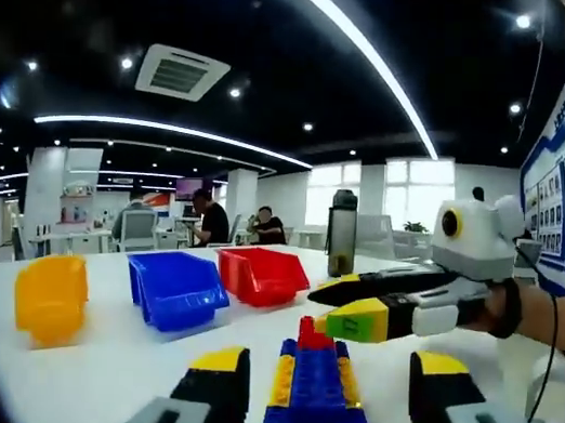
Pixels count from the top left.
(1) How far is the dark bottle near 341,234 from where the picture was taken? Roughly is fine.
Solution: That's 0.6 m.
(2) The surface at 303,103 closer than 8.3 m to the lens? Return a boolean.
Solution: true
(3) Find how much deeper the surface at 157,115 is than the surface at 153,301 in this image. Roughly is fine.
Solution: 3.0 m behind.
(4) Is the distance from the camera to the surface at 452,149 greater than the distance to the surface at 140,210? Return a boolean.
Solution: true
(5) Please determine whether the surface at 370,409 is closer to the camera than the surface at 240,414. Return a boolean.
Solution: false
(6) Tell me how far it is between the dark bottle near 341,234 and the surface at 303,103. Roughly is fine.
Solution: About 3.3 m.
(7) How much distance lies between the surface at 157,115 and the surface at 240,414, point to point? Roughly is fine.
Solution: Roughly 4.2 m in a straight line.
